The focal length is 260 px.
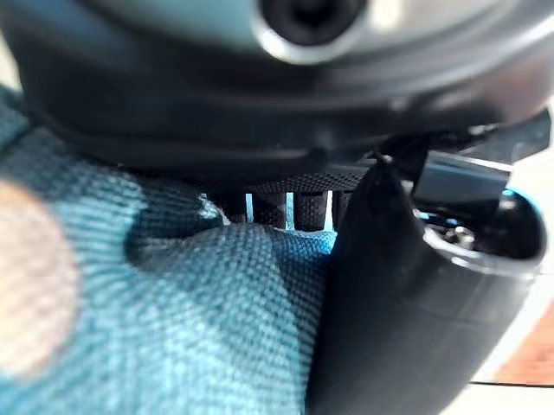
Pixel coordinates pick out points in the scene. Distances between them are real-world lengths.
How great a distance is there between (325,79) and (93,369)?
0.068 metres

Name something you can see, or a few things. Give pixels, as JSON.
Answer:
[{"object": "cloth", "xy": [172, 328]}]

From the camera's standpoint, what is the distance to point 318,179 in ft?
0.272

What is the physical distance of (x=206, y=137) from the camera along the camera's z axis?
60mm

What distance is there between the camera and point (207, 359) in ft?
0.190

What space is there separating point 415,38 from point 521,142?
4.2 cm

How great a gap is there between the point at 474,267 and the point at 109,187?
0.269 ft

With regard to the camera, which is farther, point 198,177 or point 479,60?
point 198,177

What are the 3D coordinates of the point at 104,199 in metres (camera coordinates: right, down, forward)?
(-0.044, -0.004, 0.063)

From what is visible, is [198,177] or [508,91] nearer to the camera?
[508,91]

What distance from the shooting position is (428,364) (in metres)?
0.061

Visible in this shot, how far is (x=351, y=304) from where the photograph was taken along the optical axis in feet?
0.218

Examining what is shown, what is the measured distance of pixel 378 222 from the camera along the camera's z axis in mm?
61

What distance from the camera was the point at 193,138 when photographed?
60 millimetres

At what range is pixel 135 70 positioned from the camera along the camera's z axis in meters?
0.047

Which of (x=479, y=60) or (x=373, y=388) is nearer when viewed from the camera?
(x=479, y=60)

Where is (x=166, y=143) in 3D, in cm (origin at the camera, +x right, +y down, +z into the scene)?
(-2.9, -1.7, 6.2)

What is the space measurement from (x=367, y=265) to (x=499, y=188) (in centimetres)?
3.5
